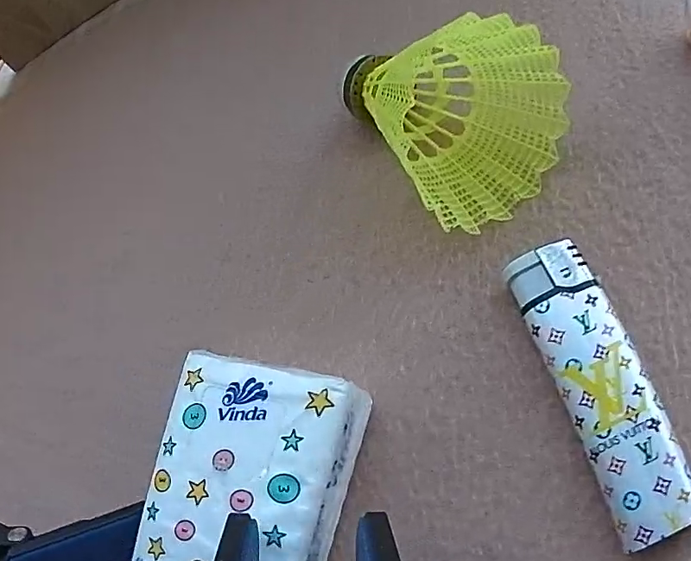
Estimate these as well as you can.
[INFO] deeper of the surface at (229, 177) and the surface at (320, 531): the surface at (229, 177)
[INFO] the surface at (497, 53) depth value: 14cm
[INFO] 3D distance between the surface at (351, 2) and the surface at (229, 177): 11cm
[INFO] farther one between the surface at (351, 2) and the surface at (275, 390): the surface at (351, 2)
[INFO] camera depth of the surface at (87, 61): 36cm
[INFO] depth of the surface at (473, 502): 13cm
